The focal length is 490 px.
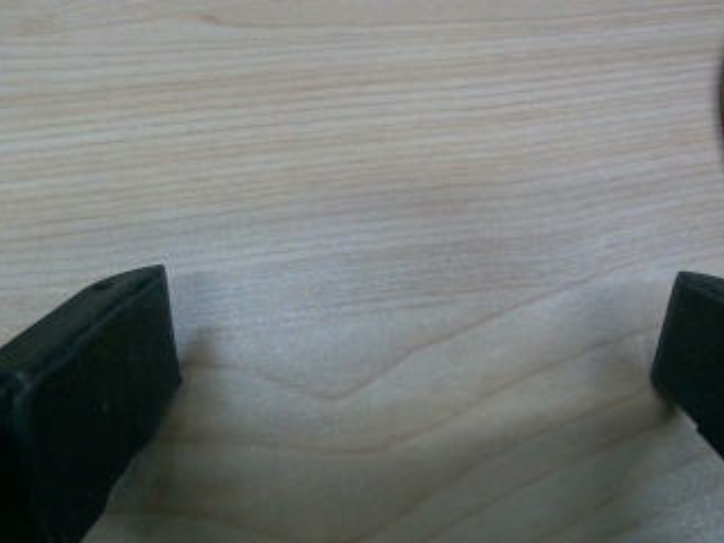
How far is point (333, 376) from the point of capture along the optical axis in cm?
11.2

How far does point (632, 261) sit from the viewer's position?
0.125m

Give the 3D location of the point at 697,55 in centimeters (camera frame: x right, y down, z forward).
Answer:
(10.7, -6.9, 15.3)

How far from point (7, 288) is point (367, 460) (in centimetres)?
9.4

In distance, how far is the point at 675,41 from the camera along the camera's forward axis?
15.5cm

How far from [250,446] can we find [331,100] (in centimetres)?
9.5

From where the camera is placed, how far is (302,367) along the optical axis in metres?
0.113

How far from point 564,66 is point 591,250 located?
62 millimetres

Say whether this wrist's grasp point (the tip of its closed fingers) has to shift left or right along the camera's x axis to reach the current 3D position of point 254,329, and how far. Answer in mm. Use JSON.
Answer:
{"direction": "left", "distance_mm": 37}

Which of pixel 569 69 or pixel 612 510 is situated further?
pixel 569 69

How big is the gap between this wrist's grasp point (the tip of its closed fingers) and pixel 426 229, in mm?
23

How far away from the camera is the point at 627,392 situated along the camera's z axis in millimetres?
112

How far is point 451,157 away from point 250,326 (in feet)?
0.231

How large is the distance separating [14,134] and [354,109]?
0.094 m

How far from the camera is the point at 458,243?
12.5 cm

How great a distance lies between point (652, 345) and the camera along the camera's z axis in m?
0.117

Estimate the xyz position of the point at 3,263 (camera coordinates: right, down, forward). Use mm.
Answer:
(-88, -2, 120)

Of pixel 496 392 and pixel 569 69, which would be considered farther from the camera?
pixel 569 69

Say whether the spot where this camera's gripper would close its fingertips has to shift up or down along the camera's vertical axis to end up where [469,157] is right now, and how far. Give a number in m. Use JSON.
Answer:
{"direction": "up", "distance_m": 0.039}

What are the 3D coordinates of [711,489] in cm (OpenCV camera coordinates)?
(7.6, 4.8, 10.5)

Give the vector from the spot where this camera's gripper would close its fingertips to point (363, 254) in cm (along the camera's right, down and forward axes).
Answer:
(-1.1, -1.2, 1.0)

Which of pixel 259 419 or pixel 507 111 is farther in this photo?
pixel 507 111

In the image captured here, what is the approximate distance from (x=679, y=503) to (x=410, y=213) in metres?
0.089

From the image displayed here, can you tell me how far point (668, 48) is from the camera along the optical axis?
15.4cm

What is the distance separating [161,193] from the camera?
12.8 cm
